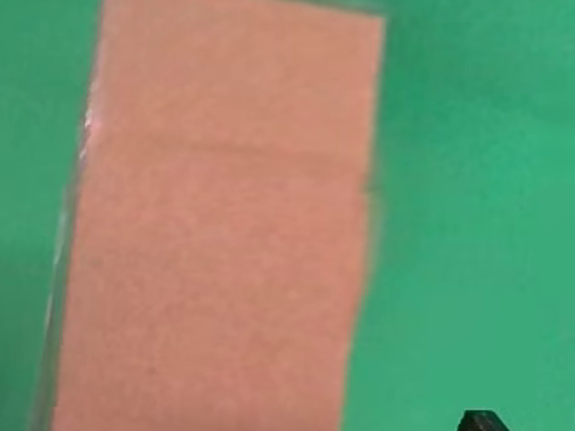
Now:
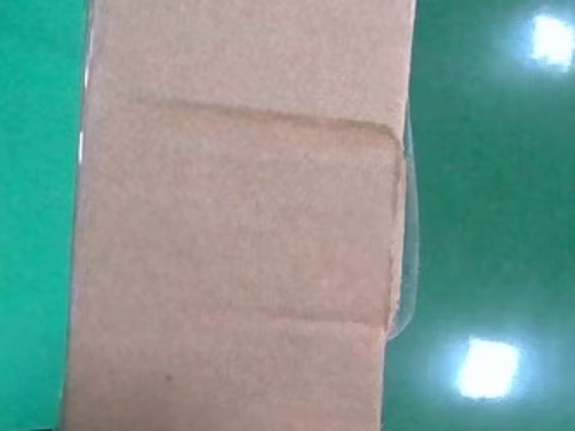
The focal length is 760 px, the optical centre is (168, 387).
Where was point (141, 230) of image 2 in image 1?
moved
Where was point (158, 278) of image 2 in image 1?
moved
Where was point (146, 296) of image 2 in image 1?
moved
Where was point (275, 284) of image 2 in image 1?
moved
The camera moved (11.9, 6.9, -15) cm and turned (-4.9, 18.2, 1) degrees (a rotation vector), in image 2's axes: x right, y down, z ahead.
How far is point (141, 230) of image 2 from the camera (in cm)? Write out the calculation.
In image 1: it moved, so can't triangulate
Estimated depth: about 11.2 cm
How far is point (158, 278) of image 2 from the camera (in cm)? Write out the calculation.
In image 1: it moved, so can't triangulate
Estimated depth: about 11.3 cm
